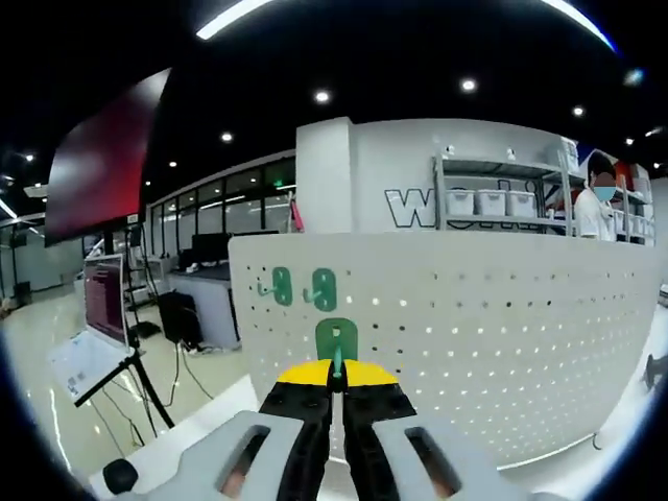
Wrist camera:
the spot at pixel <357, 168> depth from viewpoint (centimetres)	257.9
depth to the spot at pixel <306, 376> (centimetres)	8.7
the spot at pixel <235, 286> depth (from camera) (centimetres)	26.7
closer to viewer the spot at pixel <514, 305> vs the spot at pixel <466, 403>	spot at pixel <514, 305>
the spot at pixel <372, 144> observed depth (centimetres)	250.6
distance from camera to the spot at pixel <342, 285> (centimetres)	21.0
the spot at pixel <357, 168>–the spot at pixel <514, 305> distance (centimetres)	269.1
